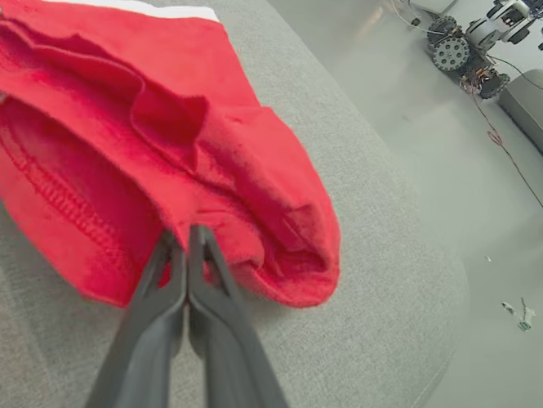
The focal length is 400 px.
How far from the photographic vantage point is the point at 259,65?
1.170 feet

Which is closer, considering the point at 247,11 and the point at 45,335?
the point at 45,335

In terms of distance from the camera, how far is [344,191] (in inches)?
13.16

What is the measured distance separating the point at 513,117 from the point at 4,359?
3.413 meters

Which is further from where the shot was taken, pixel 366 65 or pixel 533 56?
pixel 533 56

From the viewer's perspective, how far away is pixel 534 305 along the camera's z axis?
1.509m

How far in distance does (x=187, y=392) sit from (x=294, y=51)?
37.9cm

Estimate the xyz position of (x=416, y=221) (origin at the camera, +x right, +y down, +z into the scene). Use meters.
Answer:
(0.130, 0.017, 0.408)

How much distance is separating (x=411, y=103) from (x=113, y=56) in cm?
211.3

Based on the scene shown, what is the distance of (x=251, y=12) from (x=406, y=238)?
277mm

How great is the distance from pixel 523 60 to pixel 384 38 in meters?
1.145

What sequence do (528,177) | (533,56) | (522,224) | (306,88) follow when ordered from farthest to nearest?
(533,56) > (528,177) > (522,224) > (306,88)

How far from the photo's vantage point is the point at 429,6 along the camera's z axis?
129.65 inches

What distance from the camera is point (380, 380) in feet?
0.882

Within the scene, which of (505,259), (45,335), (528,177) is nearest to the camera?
(45,335)

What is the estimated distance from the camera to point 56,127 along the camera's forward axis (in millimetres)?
128

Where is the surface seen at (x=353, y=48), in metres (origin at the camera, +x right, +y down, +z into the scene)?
(0.384, -0.747, 2.076)

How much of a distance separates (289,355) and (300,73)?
29.4 centimetres

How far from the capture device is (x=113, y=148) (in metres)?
0.128

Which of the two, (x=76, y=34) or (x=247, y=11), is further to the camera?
(x=247, y=11)

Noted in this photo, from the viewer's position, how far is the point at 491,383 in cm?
105.3

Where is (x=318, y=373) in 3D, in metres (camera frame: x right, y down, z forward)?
(0.025, 0.092, 0.224)

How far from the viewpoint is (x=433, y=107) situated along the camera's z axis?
2257 millimetres
